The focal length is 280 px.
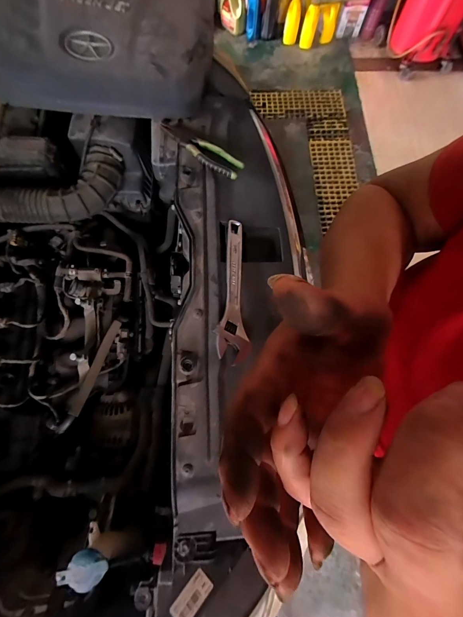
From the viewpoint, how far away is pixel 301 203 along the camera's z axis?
2229mm

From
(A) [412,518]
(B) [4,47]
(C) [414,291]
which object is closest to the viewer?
(A) [412,518]

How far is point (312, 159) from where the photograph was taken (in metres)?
1.912

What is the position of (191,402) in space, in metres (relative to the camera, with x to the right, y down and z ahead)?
(-0.070, 0.159, 0.481)

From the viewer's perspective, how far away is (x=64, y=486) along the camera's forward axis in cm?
57.1

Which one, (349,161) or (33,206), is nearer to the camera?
(33,206)

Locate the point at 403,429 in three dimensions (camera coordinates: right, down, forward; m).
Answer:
(0.052, 0.036, 0.088)

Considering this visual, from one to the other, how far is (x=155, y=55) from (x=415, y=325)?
2.441 ft

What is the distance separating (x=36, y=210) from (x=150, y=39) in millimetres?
463

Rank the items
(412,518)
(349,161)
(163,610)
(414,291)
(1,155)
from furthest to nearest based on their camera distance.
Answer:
(349,161)
(1,155)
(163,610)
(414,291)
(412,518)

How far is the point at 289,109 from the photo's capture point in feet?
6.967

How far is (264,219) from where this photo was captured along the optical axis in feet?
2.007

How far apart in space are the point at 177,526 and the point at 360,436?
486 mm

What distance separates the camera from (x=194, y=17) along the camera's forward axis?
2.134 ft

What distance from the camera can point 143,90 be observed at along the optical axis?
584mm

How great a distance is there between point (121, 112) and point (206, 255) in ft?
1.252

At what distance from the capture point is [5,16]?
53.1cm

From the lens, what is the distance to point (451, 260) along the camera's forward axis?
231 mm

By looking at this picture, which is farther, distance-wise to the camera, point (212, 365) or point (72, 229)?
point (72, 229)

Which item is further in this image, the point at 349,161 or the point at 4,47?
the point at 349,161

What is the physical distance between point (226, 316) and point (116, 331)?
0.303 m

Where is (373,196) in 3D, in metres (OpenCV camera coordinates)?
(0.150, -0.119, 0.302)

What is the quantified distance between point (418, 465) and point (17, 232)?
2.834 ft
